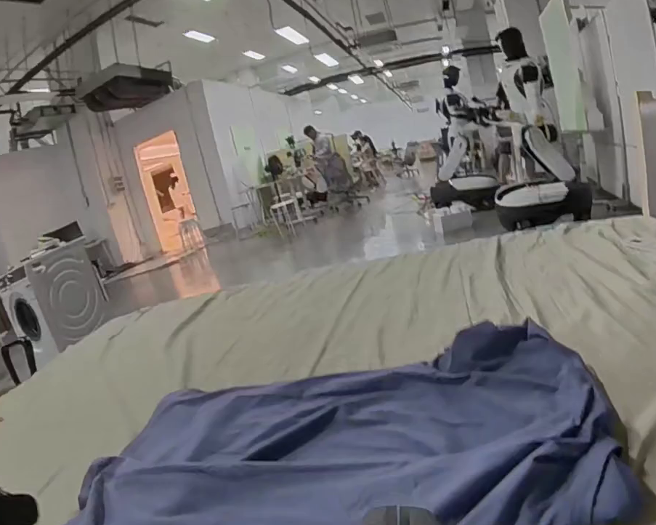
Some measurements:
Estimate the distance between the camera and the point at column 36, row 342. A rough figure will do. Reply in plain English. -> Maybe 2.6 m.
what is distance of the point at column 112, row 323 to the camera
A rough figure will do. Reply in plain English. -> The point at column 112, row 323 sits about 1.4 m away.
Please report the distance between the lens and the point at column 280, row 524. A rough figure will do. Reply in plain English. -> 0.3 m or so.
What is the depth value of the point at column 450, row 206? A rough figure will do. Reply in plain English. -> I'd estimate 3.8 m.
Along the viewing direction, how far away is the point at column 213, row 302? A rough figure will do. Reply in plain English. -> Close to 1.2 m.
